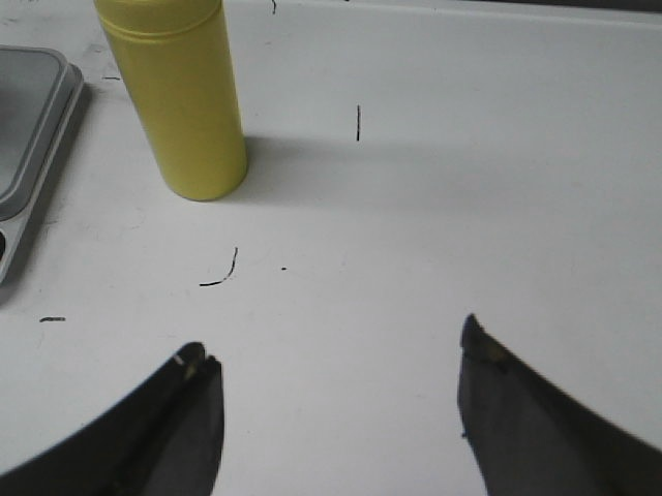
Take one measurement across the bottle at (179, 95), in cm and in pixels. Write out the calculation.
Actual size ≈ 5.7 cm
Edge pixels: (133, 102), (234, 87)
Size in the image = √((234 − 133)² + (102 − 87)²) = 102 px
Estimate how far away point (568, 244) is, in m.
0.366
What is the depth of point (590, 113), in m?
0.434
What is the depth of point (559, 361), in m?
0.322
